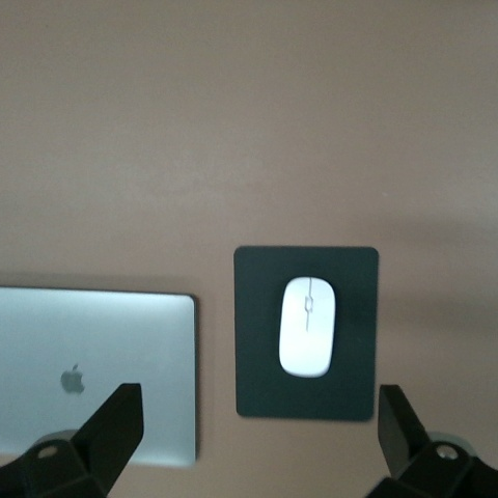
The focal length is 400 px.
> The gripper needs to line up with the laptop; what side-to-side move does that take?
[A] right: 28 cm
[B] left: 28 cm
B
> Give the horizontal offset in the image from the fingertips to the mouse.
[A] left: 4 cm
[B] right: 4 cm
B
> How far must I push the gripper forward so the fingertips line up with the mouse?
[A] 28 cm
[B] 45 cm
A
